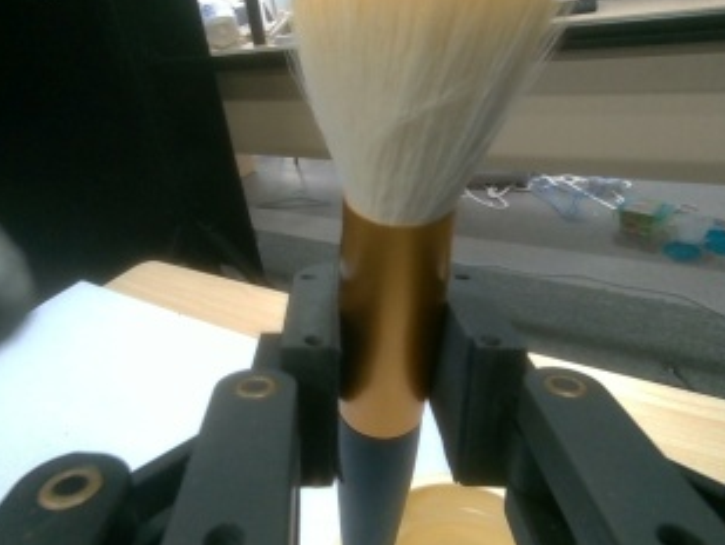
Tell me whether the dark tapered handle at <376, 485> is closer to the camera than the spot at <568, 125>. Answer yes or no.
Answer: Yes.
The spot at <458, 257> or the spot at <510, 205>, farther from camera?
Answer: That would be the spot at <510, 205>.
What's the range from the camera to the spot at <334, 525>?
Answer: 32 cm from the camera.
